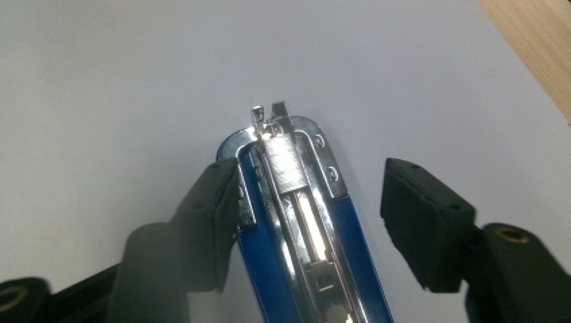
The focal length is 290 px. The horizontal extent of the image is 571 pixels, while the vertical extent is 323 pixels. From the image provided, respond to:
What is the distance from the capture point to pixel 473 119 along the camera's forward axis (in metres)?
0.168

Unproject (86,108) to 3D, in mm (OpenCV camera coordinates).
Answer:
(-109, -29, 160)

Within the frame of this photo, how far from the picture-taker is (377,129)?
0.163m

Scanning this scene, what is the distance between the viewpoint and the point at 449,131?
0.541ft

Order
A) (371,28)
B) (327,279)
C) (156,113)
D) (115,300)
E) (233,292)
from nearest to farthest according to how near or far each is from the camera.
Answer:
(115,300) < (327,279) < (233,292) < (156,113) < (371,28)

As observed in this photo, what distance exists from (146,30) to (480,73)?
0.208 metres

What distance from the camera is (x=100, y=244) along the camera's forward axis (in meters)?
0.136

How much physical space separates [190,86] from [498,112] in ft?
0.591

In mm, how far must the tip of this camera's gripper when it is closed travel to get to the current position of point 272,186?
15

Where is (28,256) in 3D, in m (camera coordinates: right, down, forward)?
(-0.118, 0.044, 0.133)

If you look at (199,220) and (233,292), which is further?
(233,292)

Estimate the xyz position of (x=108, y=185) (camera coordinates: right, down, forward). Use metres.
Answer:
(-0.089, 0.012, 0.146)

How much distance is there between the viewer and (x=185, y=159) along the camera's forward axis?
15.2cm

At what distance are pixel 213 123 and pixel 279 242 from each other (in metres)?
0.078

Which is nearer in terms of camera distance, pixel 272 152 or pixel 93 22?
pixel 272 152

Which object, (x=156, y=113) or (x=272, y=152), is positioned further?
(x=156, y=113)

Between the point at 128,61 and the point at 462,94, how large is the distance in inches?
7.84

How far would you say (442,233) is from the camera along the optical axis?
68 millimetres

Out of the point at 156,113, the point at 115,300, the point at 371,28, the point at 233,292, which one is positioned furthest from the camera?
the point at 371,28

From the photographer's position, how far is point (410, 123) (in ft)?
0.543

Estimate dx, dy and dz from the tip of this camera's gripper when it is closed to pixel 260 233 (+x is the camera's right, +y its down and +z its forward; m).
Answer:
(-0.019, 0.025, 0.014)

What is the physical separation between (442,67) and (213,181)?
16.4 centimetres

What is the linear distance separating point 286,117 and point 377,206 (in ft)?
0.224

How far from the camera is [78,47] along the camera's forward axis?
174 millimetres

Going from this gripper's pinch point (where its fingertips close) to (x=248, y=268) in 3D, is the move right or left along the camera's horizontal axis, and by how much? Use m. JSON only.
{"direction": "left", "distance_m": 0.025}

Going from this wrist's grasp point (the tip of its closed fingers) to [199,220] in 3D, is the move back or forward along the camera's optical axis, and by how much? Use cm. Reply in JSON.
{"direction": "back", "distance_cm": 4.3}

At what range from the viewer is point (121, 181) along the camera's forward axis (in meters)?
0.147
